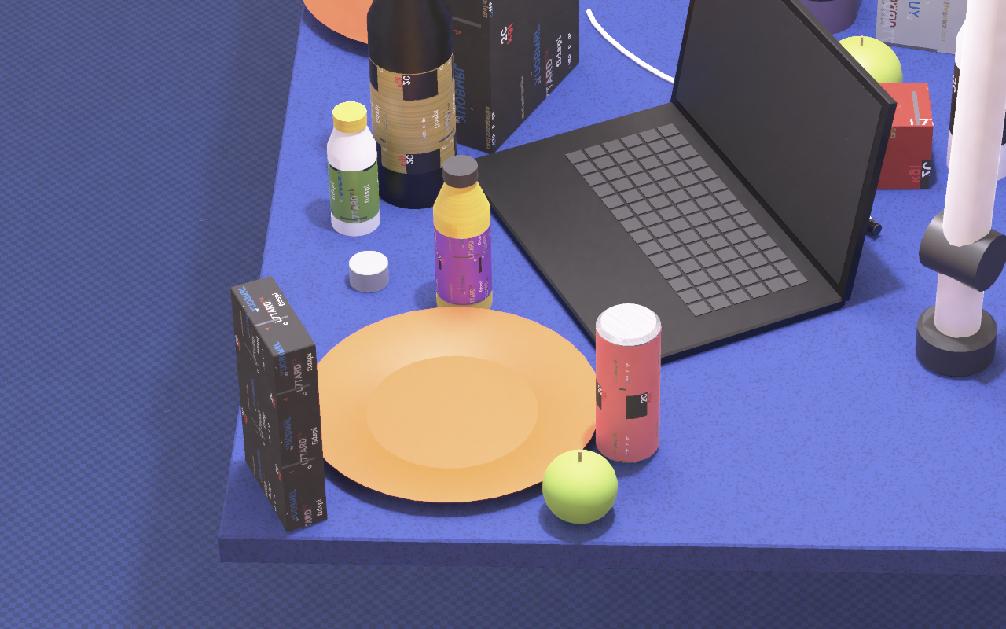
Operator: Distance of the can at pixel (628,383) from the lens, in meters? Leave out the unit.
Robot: 2.71
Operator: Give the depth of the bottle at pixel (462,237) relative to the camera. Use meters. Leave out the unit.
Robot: 2.86
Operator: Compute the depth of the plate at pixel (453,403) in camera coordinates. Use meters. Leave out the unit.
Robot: 2.82
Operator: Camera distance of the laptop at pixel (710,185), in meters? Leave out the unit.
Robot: 3.04
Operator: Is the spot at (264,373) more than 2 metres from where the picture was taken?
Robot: Yep.
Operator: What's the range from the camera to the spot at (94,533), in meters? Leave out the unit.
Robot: 3.91
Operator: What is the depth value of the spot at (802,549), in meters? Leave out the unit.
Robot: 2.69
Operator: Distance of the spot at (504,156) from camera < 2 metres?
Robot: Nope.
